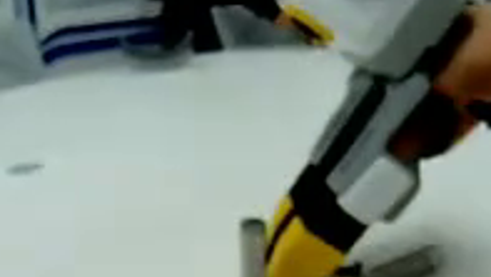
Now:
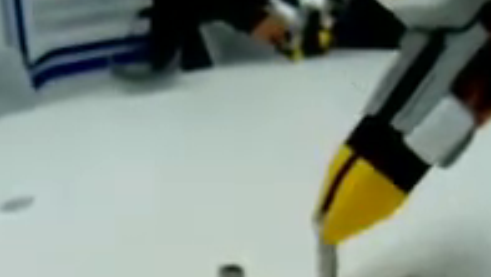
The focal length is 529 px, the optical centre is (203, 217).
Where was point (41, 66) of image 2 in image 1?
[51, 43]
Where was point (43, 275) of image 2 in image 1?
[53, 237]
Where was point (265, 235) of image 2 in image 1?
hidden
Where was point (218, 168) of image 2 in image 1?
[229, 143]
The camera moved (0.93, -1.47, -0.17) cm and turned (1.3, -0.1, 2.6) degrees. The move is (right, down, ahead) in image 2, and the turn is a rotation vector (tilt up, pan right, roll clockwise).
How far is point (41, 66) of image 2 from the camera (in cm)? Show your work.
Match in image 1: (51, 43)
Lens distortion: too large to triangulate
Depth ≈ 225.4 cm
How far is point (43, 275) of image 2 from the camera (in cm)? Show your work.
Match in image 1: (53, 237)
Lens distortion: too large to triangulate
Depth ≈ 36.3 cm
